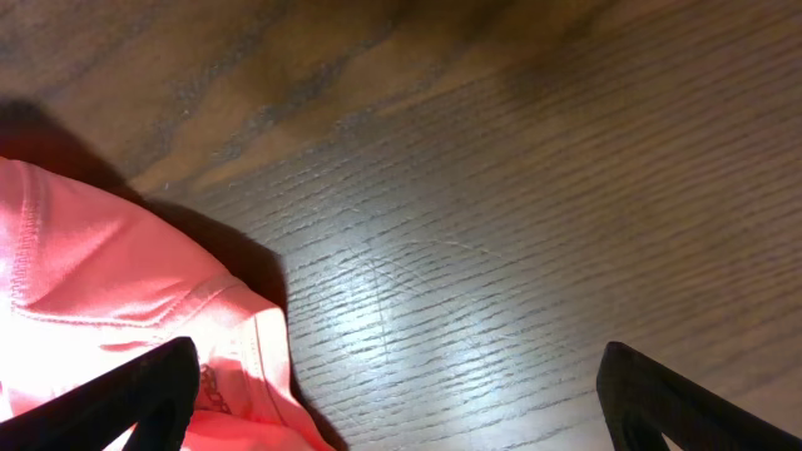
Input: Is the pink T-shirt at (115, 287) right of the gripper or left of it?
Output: Left.
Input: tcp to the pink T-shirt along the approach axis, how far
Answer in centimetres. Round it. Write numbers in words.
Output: Four centimetres.
